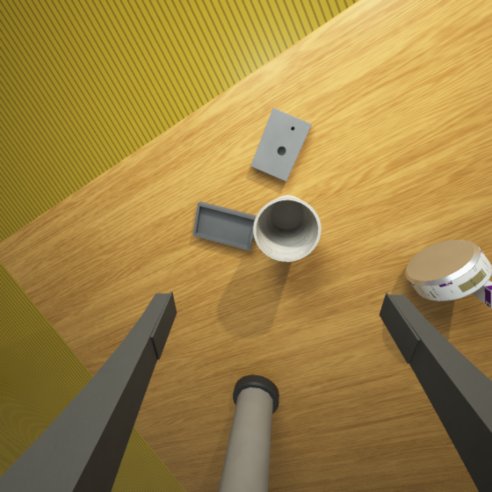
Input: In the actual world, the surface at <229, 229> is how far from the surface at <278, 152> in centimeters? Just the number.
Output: 13.4
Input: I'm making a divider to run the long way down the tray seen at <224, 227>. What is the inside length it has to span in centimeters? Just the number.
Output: 8.6
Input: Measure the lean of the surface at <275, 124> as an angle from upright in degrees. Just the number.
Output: 90
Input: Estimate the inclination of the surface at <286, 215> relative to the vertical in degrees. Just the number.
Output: 90
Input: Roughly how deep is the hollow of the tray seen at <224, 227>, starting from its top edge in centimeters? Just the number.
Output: 0.9
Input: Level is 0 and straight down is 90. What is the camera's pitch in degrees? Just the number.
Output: 68
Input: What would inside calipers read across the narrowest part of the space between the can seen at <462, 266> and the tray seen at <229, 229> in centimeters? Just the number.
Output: 21.8
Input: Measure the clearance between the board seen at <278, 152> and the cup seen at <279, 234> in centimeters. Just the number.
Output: 1.9
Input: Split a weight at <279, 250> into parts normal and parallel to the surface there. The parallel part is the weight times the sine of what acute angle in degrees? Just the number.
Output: 83
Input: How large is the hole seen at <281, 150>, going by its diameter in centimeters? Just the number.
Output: 1.2
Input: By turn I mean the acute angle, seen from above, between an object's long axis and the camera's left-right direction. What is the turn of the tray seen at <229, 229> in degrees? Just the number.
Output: 12
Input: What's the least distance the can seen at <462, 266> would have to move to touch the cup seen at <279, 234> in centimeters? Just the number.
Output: 14.6
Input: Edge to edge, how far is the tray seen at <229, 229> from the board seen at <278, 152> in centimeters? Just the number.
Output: 6.4
